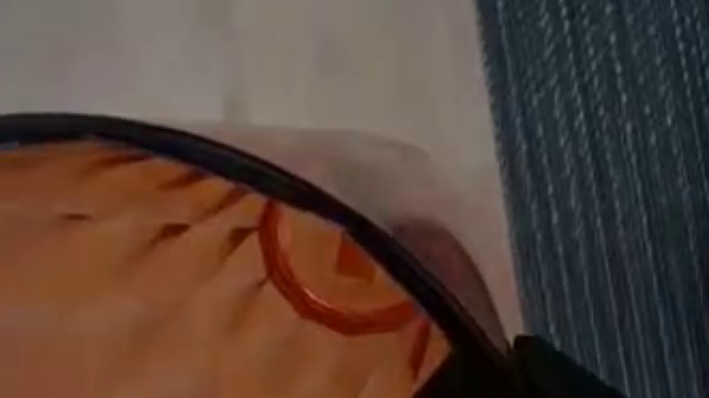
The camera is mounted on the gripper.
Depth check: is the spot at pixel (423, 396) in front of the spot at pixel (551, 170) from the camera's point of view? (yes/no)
Yes.
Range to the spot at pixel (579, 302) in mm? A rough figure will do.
219
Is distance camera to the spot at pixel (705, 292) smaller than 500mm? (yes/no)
Yes.
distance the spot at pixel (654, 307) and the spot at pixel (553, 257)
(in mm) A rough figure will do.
36
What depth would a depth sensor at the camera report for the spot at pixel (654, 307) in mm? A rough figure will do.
210
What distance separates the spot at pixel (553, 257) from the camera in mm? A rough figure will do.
224
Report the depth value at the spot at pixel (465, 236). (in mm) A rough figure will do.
236
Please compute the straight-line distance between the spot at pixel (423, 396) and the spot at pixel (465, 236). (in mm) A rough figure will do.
159
